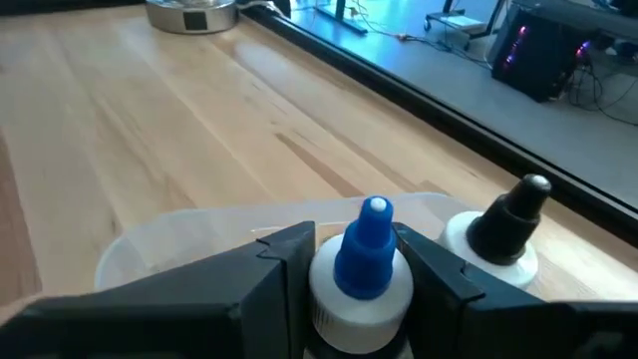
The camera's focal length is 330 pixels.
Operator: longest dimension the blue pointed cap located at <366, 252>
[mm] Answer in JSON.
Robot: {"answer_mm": 23}
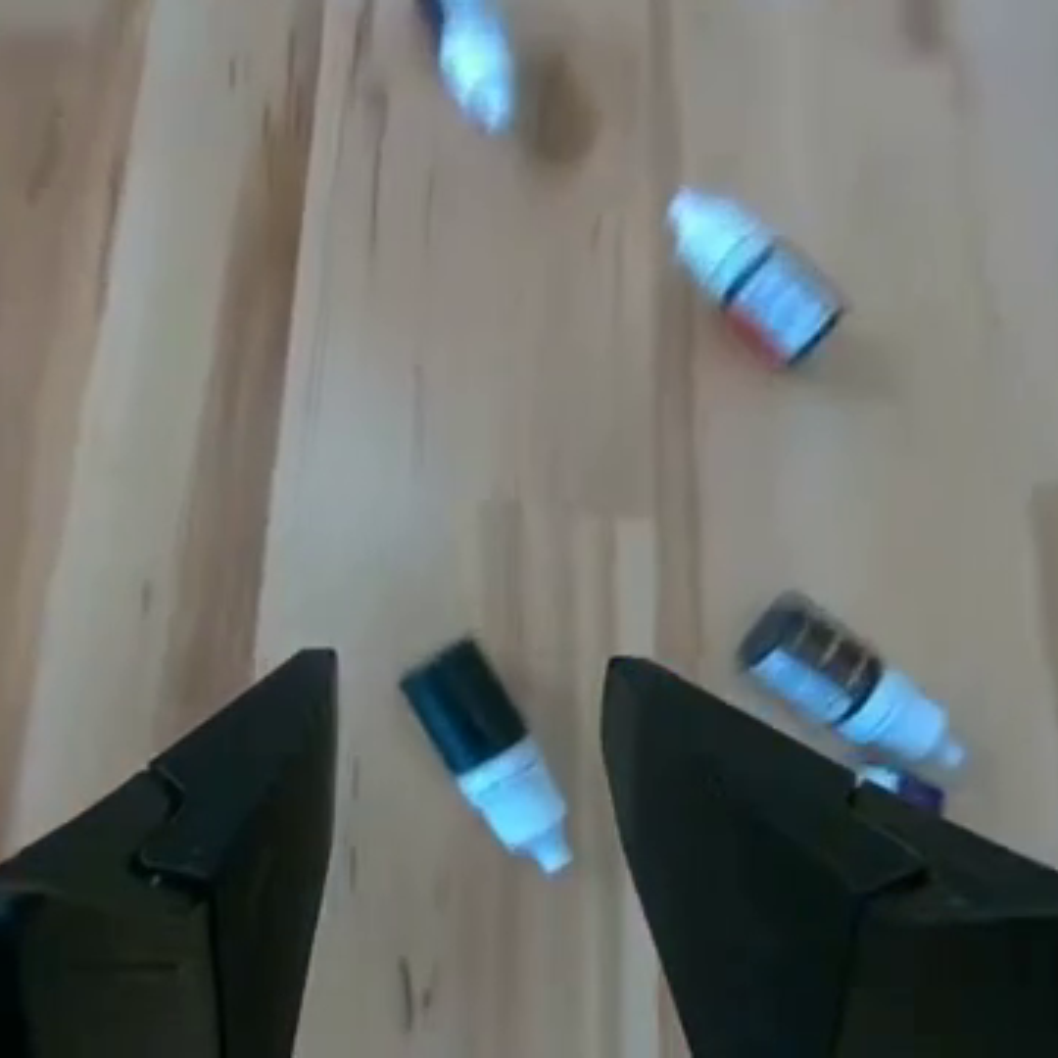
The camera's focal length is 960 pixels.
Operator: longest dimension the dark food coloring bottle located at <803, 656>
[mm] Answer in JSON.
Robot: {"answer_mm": 51}
